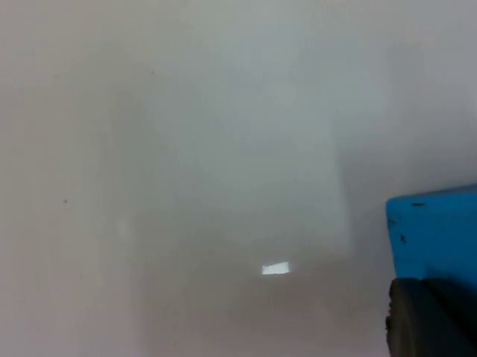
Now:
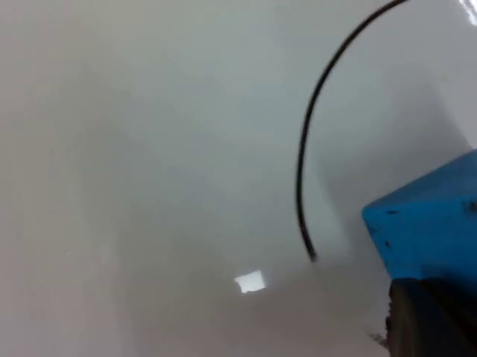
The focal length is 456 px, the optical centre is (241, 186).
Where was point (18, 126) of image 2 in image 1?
[288, 90]
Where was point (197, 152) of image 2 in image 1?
[428, 130]
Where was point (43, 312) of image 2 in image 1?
[301, 253]
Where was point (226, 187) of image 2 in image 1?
[450, 164]
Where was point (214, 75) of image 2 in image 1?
[446, 62]
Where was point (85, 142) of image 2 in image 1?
[339, 111]
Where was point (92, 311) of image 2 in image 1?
[338, 258]
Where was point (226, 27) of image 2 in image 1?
[458, 21]
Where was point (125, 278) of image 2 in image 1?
[365, 234]
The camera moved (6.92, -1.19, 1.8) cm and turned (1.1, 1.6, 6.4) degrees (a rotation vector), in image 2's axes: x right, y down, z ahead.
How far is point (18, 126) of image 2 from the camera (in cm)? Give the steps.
In image 1: (288, 90)
Lens distortion: small
With the camera's turn undone = (288, 90) rotated by (-1.1, -1.6, -6.4) degrees = (265, 95)
Shift in x = 265 − 18 = 247 px
Pixels from centre = 265 − 241 = 24 px
Depth = (focal length × move right − pixels from centre × move ahead) ÷ shift = (456 × 6.92 − 24 × 1.8) ÷ 247 = (3155.52 − 43.2) ÷ 247 = 3112.32 ÷ 247 = 12.6 cm
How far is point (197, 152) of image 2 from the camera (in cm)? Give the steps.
In image 1: (428, 130)
Lens distortion: small
With the camera's turn undone = (428, 130) rotated by (-1.1, -1.6, -6.4) degrees = (406, 120)
Shift in x = 406 − 197 = 209 px
Pixels from centre = 406 − 241 = 165 px
Depth = (focal length × move right − pixels from centre × move ahead) ÷ shift = (456 × 6.92 − 165 × 1.8) ÷ 209 = (3155.52 − 297) ÷ 209 = 2858.52 ÷ 209 = 13.7 cm
